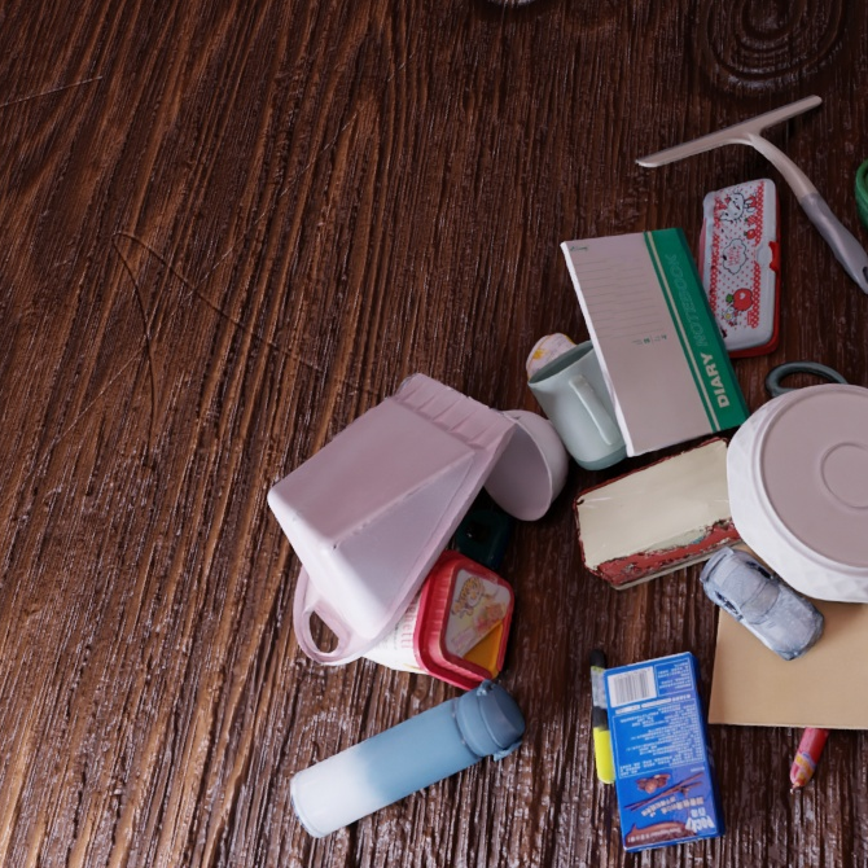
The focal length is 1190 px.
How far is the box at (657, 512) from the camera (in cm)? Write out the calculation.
Opposite edges: (580, 549), (727, 488)
Physical span: about 14.7 cm
Span in the image = sqrt((727 - 580)^2 + (549 - 488)^2) = 159 px
Distance = focal length * physical span / span in the image = 1190 * 14.7 / 159 = 110.0 cm
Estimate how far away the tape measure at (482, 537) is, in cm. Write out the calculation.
Opposite edges: (500, 509), (472, 560)
Physical span: about 5.8 cm
Span in the image = sqrt((500 - 472)^2 + (560 - 509)^2) = 58 px
Distance = focal length * physical span / span in the image = 1190 * 5.8 / 58 = 119.0 cm
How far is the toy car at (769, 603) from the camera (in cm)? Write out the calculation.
Opposite edges: (708, 560), (813, 645)
Physical span: about 11.8 cm
Span in the image = sqrt((813 - 708)^2 + (645 - 560)^2) = 135 px
Distance = focal length * physical span / span in the image = 1190 * 11.8 / 135 = 104.0 cm
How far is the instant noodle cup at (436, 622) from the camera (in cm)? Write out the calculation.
Opposite edges: (477, 562), (394, 670)
Physical span: about 12.9 cm
Span in the image = sqrt((477 - 394)^2 + (670 - 562)^2) = 136 px
Distance = focal length * physical span / span in the image = 1190 * 12.9 / 136 = 112.9 cm
